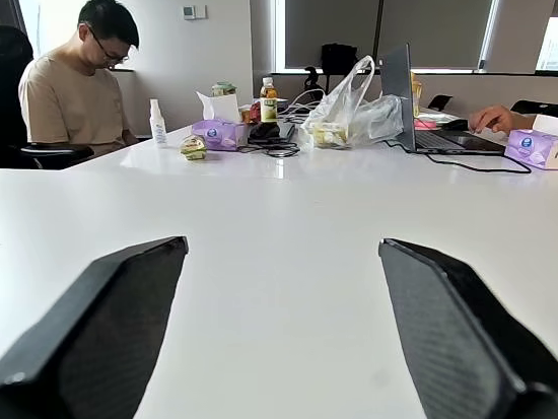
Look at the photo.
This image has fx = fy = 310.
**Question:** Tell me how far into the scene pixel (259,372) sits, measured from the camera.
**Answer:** About 0.190 m.

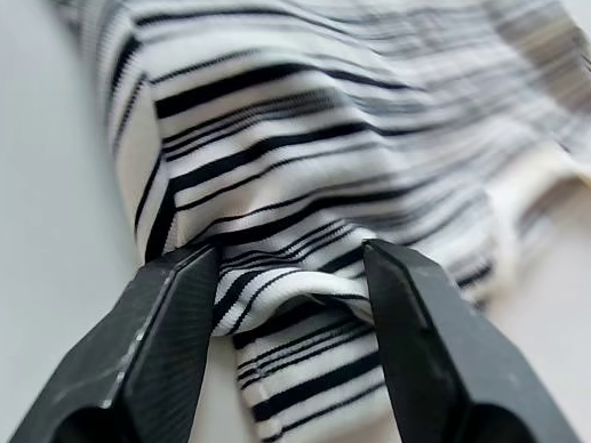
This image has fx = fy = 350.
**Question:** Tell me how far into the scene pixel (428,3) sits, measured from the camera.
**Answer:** About 0.168 m.

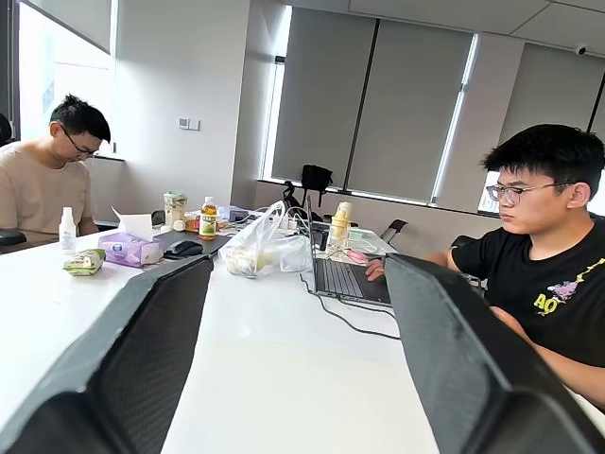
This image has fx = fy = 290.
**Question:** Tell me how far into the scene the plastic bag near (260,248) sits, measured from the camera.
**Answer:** About 0.781 m.

